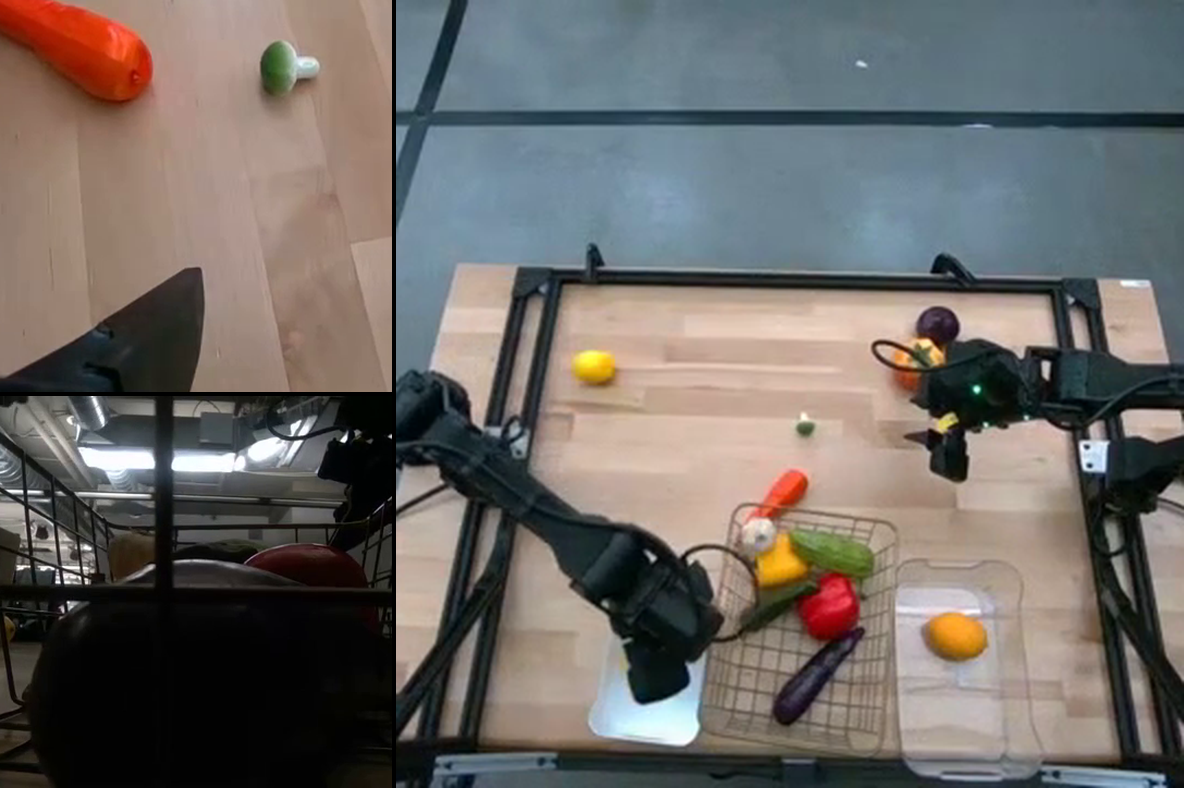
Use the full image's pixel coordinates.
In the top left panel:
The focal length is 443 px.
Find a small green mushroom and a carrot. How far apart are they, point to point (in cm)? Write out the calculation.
Small green mushroom: at (285, 67), depth ≈ 25.4 cm
Carrot: at (57, 36), depth ≈ 25.1 cm
Offset in the image plane ≈ 13.2 cm
Depth offset = 25.4 - 25.1 = 0.3 cm
Distance = √(offset in the image plane² + depth offset²) = √(13.2² + 0.3²) = 13.2 cm
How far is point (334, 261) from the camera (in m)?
0.241
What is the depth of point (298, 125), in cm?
26.7
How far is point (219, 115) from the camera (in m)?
0.267
